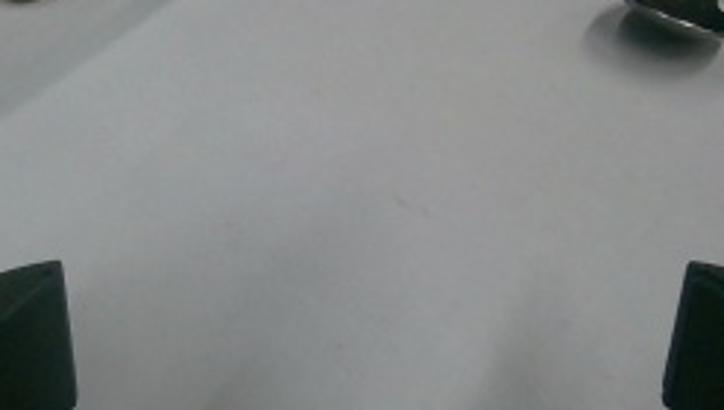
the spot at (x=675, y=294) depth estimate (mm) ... 153
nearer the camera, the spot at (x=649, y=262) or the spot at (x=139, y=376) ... spot at (x=139, y=376)
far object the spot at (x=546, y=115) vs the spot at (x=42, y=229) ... spot at (x=546, y=115)
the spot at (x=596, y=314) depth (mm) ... 146
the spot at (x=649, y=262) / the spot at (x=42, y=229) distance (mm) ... 143
